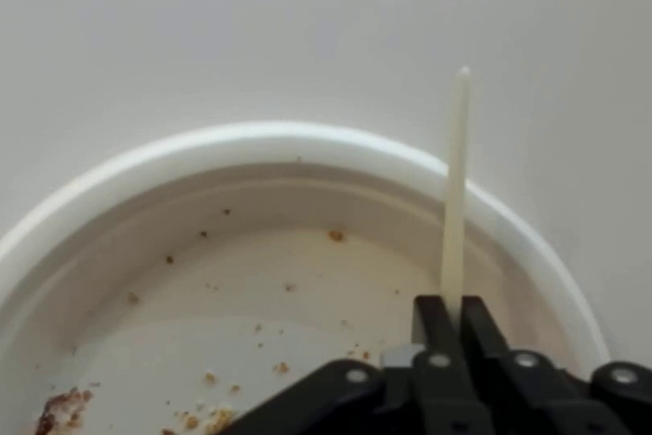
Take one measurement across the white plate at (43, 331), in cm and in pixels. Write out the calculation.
Real size ≈ 7.9 cm
Edge pixels: (75, 180), (195, 407)
Size in pixels = √((195 - 75)² + (407 - 180)²) = 257 px
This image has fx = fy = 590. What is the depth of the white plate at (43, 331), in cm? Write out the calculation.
Depth = focal length × real size / size in pixels = 590 × 7.9 / 257 = 18.1 cm
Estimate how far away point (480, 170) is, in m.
0.203
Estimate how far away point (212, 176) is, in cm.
17.7
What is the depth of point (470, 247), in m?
0.193
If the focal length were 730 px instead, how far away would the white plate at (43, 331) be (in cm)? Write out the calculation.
Depth = focal length × real size / size in pixels = 730 × 7.9 / 257 = 22.4 cm
